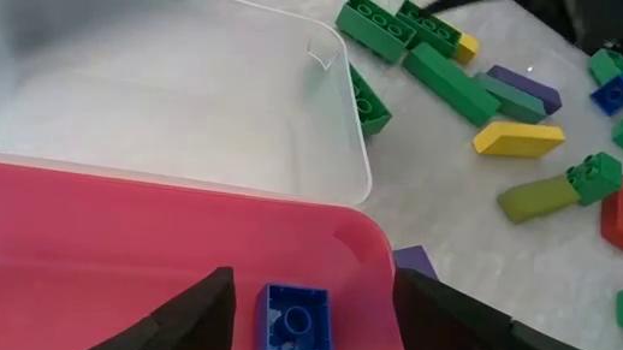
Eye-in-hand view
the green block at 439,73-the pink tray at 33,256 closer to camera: the pink tray
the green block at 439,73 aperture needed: 3.1 centimetres
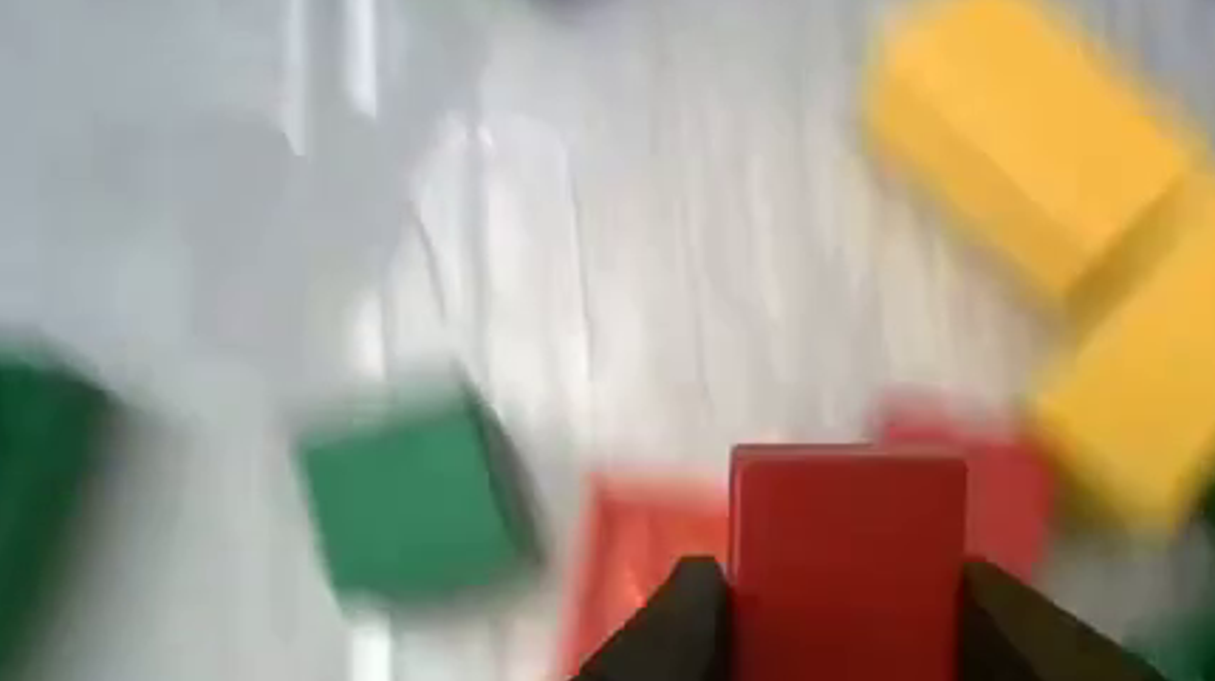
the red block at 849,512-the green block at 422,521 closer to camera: the red block
